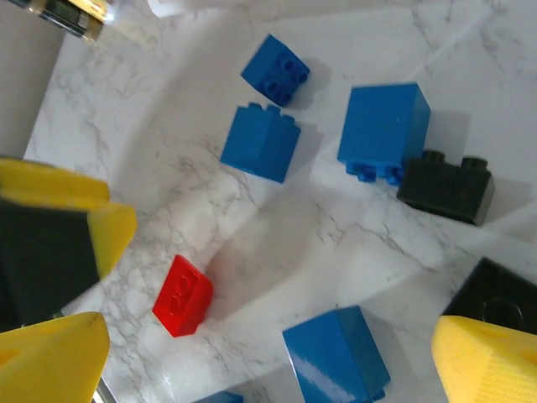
Jaw opening for the blue lego at x=274, y=71? [mm]

Just about 34 millimeters.

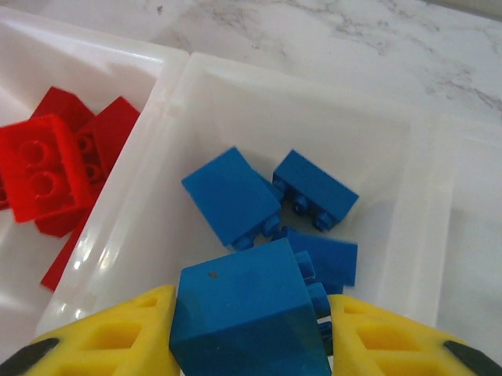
Jaw opening for the blue brick at x=227, y=189? [mm]

Just about 31 millimeters.

